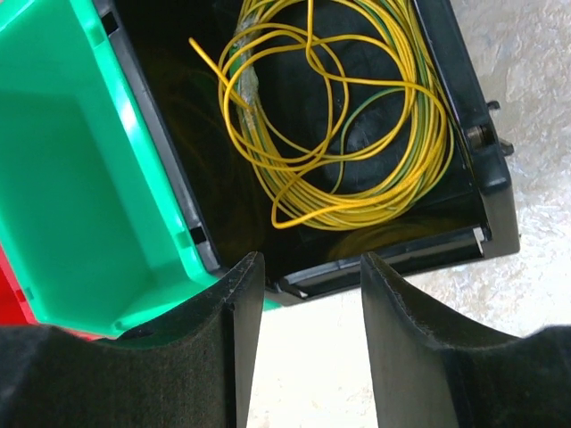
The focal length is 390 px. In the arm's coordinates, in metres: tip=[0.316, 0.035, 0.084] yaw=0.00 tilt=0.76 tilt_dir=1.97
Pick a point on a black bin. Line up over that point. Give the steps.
Black bin: at (484, 178)
Where the gripper would land: (350, 228)
Gap right in the image ≈ 0.059 m
Gap up in the image ≈ 0.033 m
Image right, in the arm's axes = (cos(yaw), sin(yaw)) = (cos(0.00), sin(0.00)) = (1.000, 0.000)
Image up, in the arm's axes = (-sin(yaw), cos(yaw)) = (0.000, 1.000)
Move = gap right × image right + gap up × image up = 0.059 × (1.000, 0.000) + 0.033 × (0.000, 1.000) = (0.059, 0.033) m
New position = tip + move = (0.316, 0.035) + (0.059, 0.033) = (0.375, 0.068) m
Length of the move = √(0.059² + 0.033²) = 0.068 m
Lined up to begin with (within 0.02 m)? 0.068 ≥ 0.02, so no
